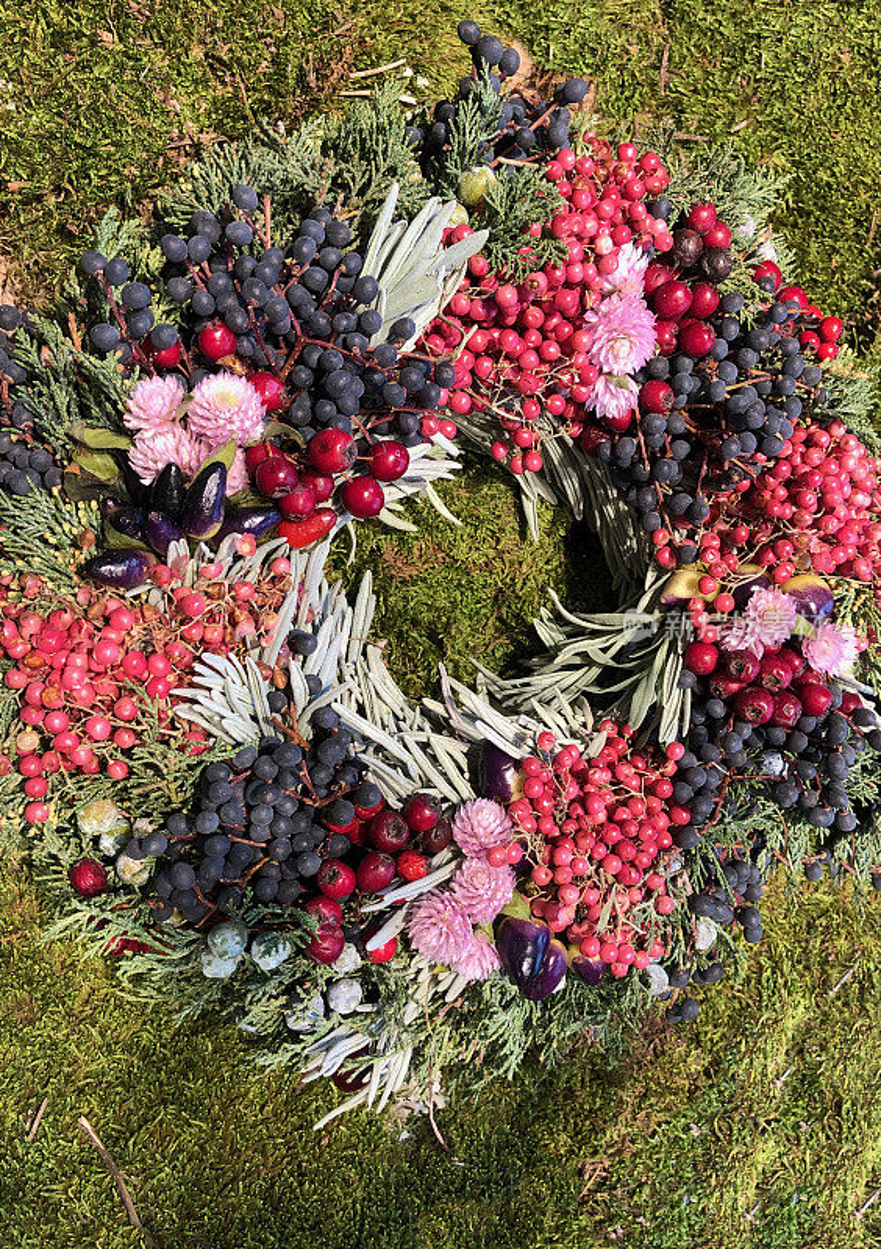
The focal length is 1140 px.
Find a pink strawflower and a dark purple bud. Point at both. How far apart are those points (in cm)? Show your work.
Pink strawflower: pixel (225, 411), depth ≈ 42.3 cm
Dark purple bud: pixel (522, 948), depth ≈ 46.3 cm
Offset across the image ≈ 23.9 cm
Depth offset = 46.3 - 42.3 = 4.0 cm
Total distance = sqrt(offset across the image^2 + depth offset^2) = sqrt(23.9^2 + 4.0^2) = 24.2 cm
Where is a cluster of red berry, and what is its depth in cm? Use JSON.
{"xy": [547, 303], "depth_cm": 47.1}
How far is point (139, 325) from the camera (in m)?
0.432
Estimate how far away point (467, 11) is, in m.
0.516
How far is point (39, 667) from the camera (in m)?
0.432
